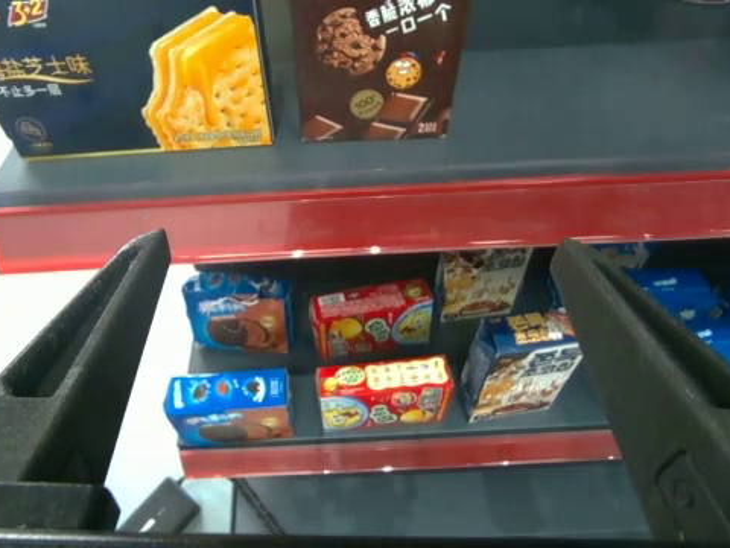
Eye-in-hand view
In camera coordinates, the cracker box at (123, 76) has a depth of 10 inches.
The nearer to the camera, of the spot at pixel (645, 411) and the spot at pixel (294, 335), is the spot at pixel (645, 411).
The distance between the lens and the spot at pixel (516, 78) is 14 inches.
Measured point to point, the spot at pixel (457, 349) and the cracker box at (123, 76) are 20 inches apart.
The range offset of the spot at pixel (457, 349) beyond the spot at pixel (557, 332) is 6 inches.
The distance between the camera and the spot at pixel (19, 89) comes out to 9 inches.
In this image, the depth of the spot at pixel (295, 334) is roughly 25 inches.
